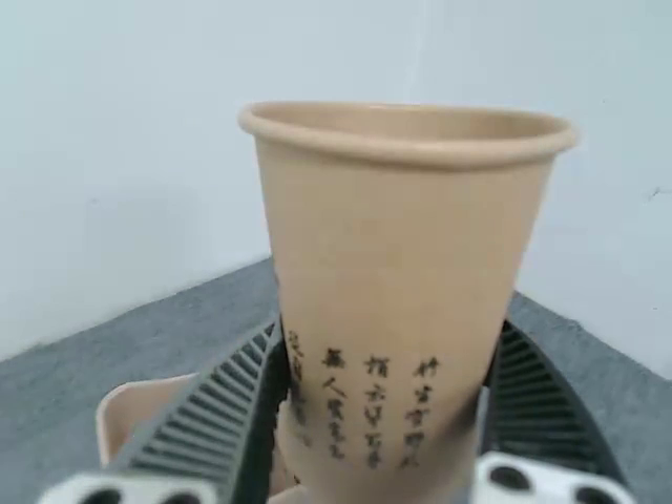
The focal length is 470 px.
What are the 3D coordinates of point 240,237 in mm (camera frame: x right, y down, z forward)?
(-107, -18, 542)

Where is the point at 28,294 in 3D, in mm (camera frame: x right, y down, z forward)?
(-254, 34, 395)

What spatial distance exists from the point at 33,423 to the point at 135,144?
0.772 feet

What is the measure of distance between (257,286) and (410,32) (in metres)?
0.364

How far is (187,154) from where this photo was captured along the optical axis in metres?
0.442

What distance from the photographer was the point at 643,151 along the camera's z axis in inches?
18.95

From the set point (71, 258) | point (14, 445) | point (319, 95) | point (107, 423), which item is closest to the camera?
point (107, 423)

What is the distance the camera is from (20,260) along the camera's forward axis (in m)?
0.377

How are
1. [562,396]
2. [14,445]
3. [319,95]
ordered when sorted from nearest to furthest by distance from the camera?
[562,396], [14,445], [319,95]

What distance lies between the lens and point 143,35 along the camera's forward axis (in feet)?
1.203

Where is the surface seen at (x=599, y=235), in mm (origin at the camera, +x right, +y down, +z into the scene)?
(298, -20, 536)

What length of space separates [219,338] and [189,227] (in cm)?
11.6

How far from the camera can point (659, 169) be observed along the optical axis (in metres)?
0.476

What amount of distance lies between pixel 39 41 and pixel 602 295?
591 millimetres

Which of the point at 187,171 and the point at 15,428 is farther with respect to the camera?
the point at 187,171

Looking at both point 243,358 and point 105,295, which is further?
point 105,295

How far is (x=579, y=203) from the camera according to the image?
0.540 m

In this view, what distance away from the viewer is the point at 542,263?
0.592 m

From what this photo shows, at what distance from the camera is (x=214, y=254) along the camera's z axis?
524 millimetres

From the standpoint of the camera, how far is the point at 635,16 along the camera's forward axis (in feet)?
1.488

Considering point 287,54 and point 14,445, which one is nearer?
point 14,445

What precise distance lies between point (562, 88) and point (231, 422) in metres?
0.553

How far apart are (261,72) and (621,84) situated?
360 millimetres
